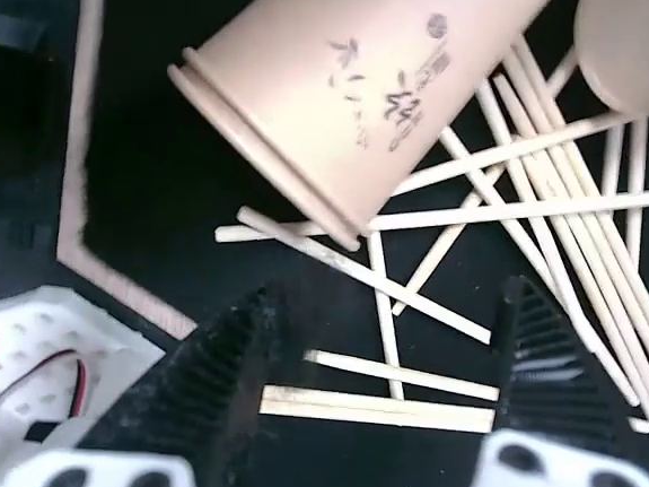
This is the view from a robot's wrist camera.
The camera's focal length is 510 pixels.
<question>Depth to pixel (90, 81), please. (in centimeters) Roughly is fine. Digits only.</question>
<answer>17</answer>
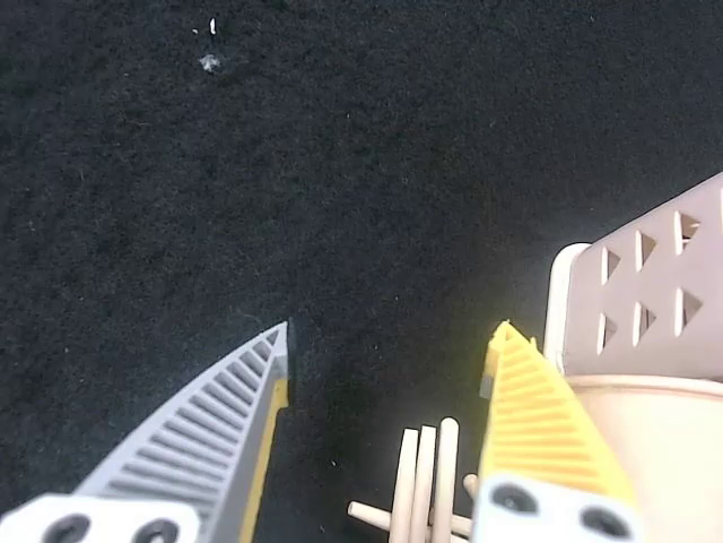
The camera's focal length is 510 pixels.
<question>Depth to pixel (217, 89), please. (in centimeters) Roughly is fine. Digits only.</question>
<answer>20</answer>
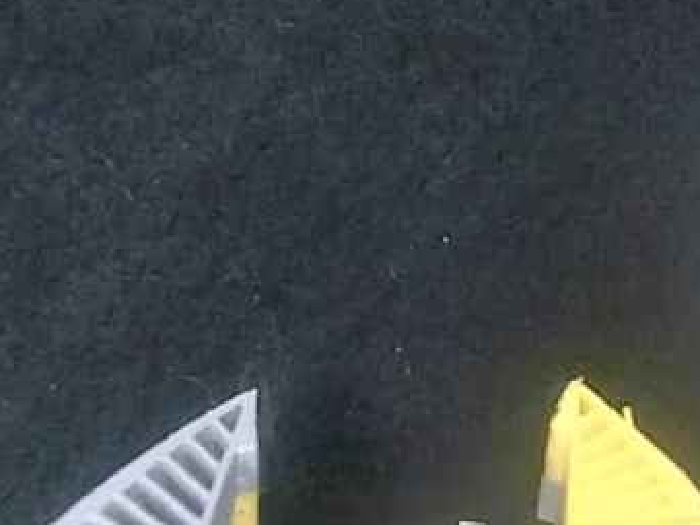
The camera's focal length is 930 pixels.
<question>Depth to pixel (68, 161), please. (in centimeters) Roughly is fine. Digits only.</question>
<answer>15</answer>
